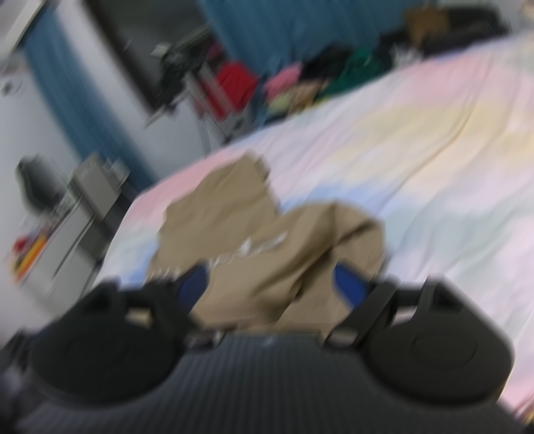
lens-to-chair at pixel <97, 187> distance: 4.2 ft
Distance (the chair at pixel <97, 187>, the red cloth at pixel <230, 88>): 3.3 ft
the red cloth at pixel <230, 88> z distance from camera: 4.0 ft
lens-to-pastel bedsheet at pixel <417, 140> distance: 1.1 ft
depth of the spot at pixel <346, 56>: 3.7 ft
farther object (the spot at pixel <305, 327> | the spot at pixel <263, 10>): the spot at pixel <263, 10>
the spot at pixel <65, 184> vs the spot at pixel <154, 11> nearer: the spot at pixel <154, 11>
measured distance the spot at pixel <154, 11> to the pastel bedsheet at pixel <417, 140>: 6.5 ft
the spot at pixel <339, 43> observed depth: 4.4 ft
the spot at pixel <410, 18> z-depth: 3.3 ft
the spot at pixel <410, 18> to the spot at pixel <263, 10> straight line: 3.1 ft
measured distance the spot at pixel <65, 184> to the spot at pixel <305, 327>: 7.0 ft
